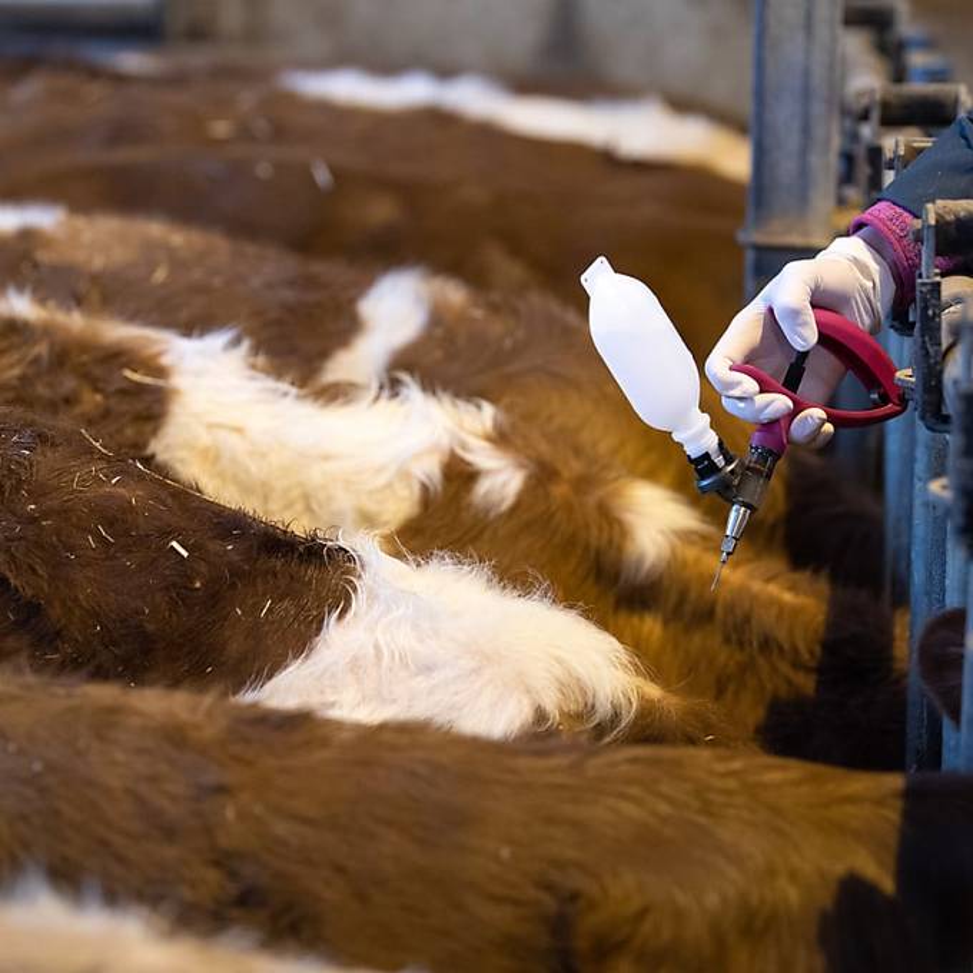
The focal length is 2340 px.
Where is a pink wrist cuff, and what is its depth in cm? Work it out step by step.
Pixel: (900, 248)
Endpoints: (874, 205), (915, 295)
Span in pixels = √((915 − 874)² + (295 − 205)²) = 99 px
Physical span ≈ 7.0 cm
Depth = focal length × physical span / span in pixels = 2340 × 7.0 / 99 = 165.5 cm
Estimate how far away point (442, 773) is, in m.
1.489
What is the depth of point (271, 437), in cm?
211.5
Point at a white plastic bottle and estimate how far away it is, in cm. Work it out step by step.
Pixel: (647, 358)
Endpoints: (593, 263), (720, 464)
Span in pixels = √((720 − 593)² + (464 − 263)²) = 238 px
Physical span ≈ 16.0 cm
Depth = focal length × physical span / span in pixels = 2340 × 16.0 / 238 = 157.3 cm
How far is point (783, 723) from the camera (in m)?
1.924
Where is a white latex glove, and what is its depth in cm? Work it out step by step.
Pixel: (797, 331)
Endpoints: (736, 414), (869, 246)
Span in pixels = √((869 − 736)² + (414 − 246)²) = 214 px
Physical span ≈ 14.8 cm
Depth = focal length × physical span / span in pixels = 2340 × 14.8 / 214 = 161.8 cm
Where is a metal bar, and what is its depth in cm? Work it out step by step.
Pixel: (927, 505)
Endpoints: (923, 767), (932, 209)
Span in pixels = √((932 − 923)² + (767 − 209)²) = 558 px
Physical span ≈ 40.6 cm
Depth = focal length × physical span / span in pixels = 2340 × 40.6 / 558 = 170.3 cm
